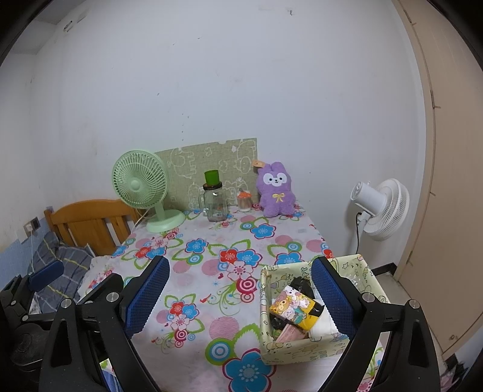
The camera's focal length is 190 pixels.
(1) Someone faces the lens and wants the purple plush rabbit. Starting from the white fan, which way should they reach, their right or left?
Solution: Right.
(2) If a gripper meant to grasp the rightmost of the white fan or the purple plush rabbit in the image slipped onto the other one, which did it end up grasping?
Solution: The purple plush rabbit.
